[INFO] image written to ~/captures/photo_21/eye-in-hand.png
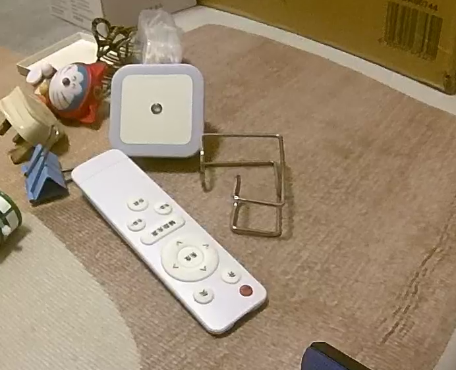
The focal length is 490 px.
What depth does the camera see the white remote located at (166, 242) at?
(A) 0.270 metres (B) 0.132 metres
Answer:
A
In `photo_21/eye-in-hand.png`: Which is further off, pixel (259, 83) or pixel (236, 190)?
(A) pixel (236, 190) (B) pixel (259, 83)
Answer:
B
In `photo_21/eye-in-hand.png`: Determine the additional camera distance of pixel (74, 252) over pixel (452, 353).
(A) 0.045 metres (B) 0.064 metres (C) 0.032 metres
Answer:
A
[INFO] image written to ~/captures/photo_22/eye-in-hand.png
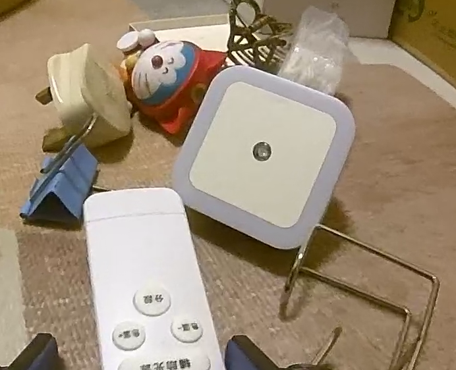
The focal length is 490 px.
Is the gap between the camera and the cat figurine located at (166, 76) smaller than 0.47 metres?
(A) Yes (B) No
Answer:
A
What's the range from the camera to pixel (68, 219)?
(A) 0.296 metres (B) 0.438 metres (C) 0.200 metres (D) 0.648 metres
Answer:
C
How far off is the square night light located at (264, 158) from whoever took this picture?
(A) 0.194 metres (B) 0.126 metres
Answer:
A
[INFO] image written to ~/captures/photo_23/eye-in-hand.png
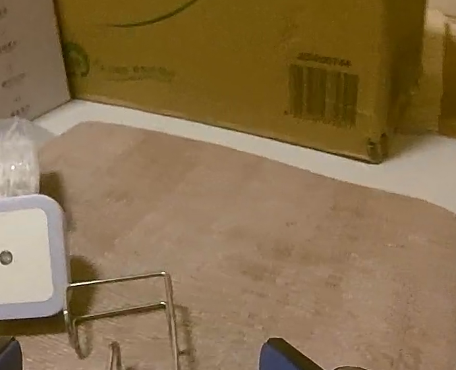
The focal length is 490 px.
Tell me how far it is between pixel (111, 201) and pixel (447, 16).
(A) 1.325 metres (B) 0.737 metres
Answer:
B
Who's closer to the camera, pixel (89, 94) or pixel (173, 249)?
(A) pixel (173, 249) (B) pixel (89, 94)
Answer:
A
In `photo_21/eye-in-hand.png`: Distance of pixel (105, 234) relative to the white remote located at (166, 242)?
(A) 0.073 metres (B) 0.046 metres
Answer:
B
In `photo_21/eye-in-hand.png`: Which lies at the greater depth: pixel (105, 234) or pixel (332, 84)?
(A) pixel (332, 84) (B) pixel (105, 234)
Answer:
A
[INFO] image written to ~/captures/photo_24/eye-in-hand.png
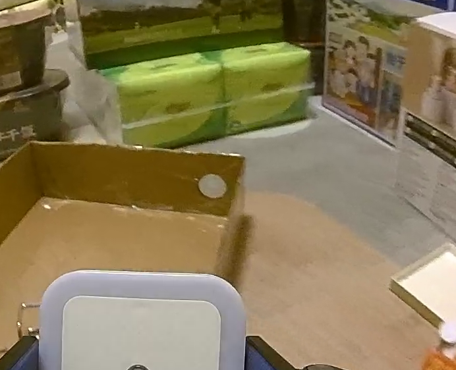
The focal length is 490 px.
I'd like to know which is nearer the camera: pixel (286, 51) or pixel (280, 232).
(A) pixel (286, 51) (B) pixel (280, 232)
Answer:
B
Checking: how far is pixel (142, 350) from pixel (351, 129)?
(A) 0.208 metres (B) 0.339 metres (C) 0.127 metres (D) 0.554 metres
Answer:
D
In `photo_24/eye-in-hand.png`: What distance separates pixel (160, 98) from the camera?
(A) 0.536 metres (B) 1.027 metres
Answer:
A
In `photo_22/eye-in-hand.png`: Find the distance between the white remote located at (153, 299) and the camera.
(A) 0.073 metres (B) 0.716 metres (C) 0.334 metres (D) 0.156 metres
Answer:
D
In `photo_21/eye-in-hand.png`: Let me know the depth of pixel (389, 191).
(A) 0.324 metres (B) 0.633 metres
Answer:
A
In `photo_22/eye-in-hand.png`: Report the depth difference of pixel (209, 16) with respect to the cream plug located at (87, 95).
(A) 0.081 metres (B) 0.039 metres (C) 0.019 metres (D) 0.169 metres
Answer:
D
